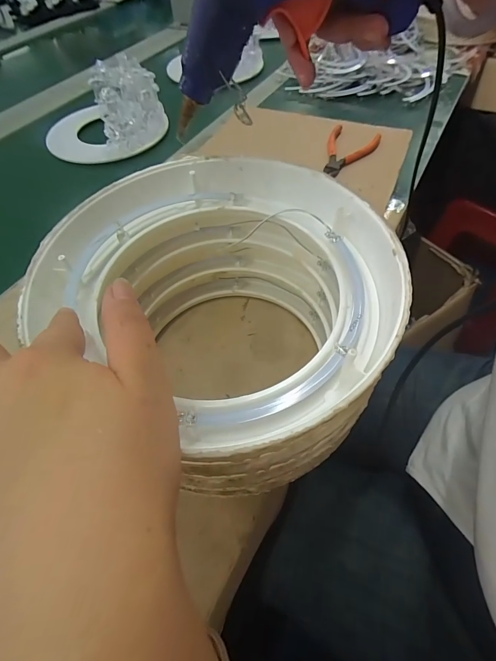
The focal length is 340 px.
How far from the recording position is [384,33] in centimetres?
18.7

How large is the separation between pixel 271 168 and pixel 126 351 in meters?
0.196

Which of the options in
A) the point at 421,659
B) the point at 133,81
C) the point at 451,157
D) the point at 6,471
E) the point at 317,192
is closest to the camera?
the point at 6,471

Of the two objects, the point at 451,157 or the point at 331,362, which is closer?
the point at 331,362

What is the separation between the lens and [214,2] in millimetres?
165

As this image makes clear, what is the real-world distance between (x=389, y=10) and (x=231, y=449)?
0.779ft

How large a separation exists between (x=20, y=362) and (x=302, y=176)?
0.215 m

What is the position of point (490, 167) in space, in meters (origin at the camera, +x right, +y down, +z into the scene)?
(0.540, -0.363, 0.755)

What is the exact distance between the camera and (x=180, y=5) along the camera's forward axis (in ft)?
2.791

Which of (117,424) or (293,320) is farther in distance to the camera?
(293,320)

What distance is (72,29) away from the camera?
93.7 cm

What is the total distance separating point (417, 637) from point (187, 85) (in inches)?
17.28

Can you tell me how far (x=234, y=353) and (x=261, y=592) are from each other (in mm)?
236

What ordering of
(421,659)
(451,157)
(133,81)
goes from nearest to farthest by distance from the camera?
1. (421,659)
2. (133,81)
3. (451,157)

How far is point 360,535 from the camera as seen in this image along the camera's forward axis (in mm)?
308

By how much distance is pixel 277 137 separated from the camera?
66.7cm

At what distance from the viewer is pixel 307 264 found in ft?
0.875

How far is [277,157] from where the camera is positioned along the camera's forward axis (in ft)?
2.330

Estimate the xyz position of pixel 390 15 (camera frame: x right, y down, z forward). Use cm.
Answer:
(7.6, -16.9, 18.2)

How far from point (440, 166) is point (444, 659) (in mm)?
857

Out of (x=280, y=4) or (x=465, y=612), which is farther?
(x=465, y=612)

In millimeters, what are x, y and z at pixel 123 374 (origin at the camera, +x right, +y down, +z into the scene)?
(-44, 16, 119)

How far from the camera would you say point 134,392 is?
115 millimetres
